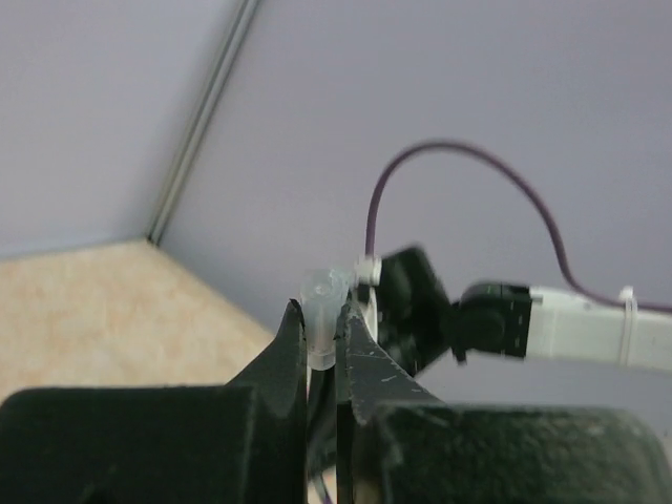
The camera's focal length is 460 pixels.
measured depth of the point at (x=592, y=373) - 27.9 in
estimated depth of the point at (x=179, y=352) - 25.7 in
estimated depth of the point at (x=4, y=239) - 25.5 in
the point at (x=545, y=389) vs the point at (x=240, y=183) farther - the point at (x=240, y=183)
